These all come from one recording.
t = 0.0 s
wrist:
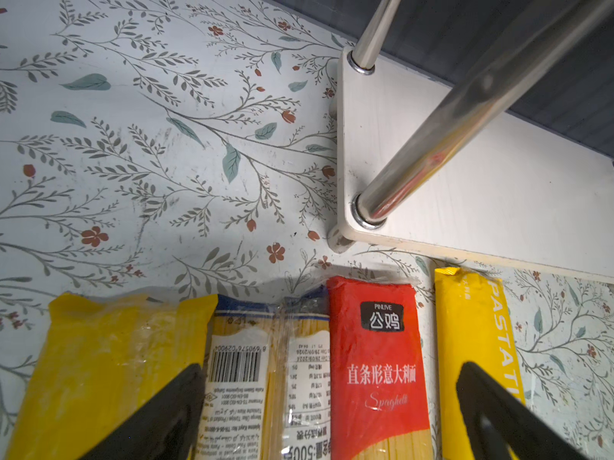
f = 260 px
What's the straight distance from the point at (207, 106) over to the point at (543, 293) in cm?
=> 44.9 centimetres
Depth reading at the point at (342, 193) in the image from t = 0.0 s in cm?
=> 19.7 centimetres
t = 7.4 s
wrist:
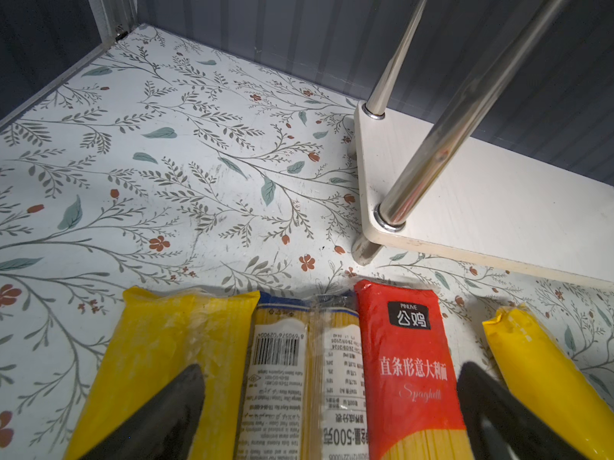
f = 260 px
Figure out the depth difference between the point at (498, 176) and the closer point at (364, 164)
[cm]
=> 5.4 centimetres
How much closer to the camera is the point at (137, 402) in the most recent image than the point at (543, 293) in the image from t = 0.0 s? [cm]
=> 15.7 centimetres
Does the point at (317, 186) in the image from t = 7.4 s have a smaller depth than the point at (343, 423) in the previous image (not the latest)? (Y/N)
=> N
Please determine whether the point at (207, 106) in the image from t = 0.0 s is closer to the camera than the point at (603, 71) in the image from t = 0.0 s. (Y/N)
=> Y
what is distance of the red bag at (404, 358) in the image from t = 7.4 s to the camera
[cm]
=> 19.3 centimetres
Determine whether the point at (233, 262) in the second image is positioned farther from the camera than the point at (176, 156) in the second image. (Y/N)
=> N
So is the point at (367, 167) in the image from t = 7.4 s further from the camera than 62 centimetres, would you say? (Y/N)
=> N
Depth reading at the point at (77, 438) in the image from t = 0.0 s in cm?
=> 14.0 centimetres
